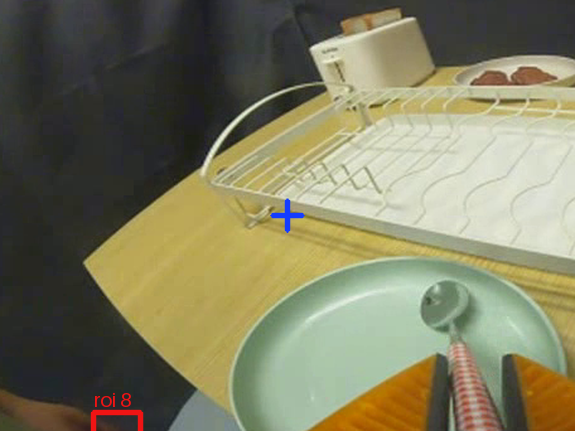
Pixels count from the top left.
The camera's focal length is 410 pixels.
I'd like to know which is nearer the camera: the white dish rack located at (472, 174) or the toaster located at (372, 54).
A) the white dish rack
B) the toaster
A

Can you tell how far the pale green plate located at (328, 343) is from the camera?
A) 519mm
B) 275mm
B

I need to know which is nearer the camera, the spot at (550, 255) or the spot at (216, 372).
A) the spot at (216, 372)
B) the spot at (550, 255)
B

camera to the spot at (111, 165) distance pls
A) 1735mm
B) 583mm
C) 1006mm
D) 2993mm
C

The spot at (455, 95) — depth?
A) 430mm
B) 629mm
A

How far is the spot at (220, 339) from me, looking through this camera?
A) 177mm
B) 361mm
B

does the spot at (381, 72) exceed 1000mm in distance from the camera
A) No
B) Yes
A

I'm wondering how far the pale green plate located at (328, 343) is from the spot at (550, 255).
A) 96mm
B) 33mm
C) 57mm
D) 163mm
D

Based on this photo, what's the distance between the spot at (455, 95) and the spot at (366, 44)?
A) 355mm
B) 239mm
B

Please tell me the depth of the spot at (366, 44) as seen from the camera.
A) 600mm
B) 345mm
A

